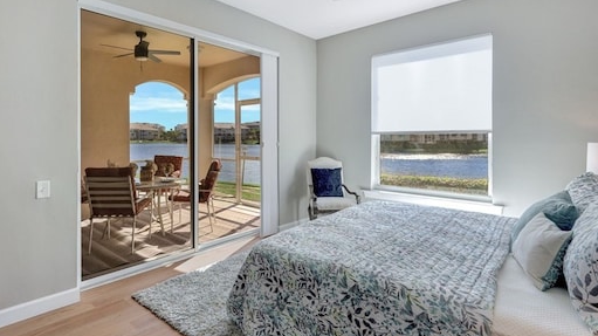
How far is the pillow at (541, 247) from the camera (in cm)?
147.5
